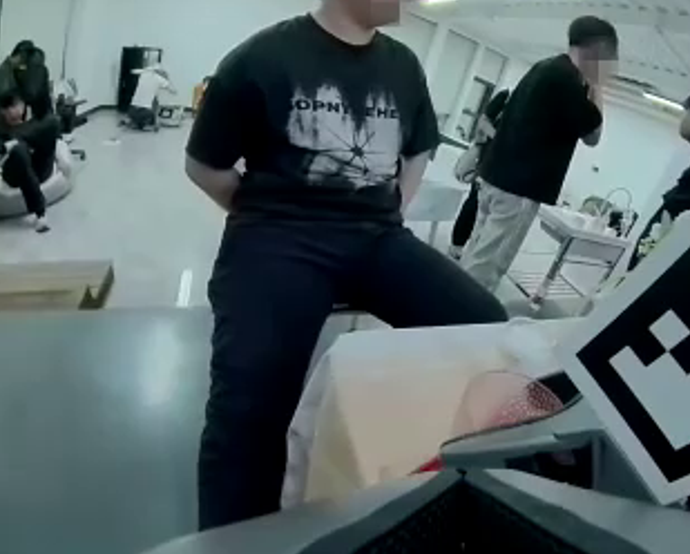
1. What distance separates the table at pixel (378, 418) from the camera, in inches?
Approx. 11.0 inches
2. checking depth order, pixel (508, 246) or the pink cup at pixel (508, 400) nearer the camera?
The pink cup at pixel (508, 400)
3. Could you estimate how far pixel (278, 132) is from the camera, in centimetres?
Approx. 64.8 centimetres
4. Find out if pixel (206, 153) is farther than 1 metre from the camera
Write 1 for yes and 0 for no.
0
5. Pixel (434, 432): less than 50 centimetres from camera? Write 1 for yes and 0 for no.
1
